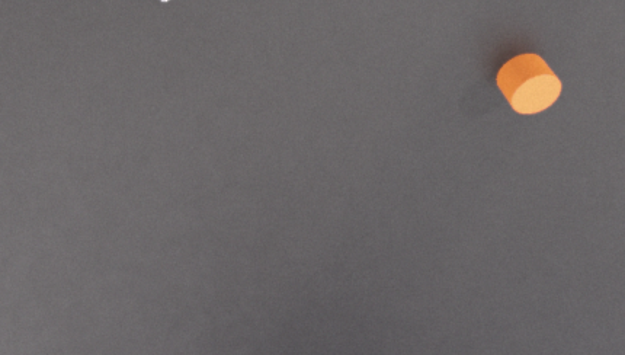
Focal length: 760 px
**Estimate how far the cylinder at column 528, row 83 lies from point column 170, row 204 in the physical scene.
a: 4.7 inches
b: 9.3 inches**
b

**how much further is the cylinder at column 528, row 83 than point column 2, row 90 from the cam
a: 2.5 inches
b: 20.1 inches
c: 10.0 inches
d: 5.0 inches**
a

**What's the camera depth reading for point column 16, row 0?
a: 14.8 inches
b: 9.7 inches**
a

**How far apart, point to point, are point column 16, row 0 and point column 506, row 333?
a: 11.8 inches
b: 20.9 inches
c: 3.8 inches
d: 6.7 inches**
b

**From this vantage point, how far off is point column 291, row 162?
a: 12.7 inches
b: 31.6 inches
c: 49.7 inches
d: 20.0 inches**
d

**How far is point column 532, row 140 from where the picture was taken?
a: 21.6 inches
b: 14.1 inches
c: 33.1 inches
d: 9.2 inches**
a

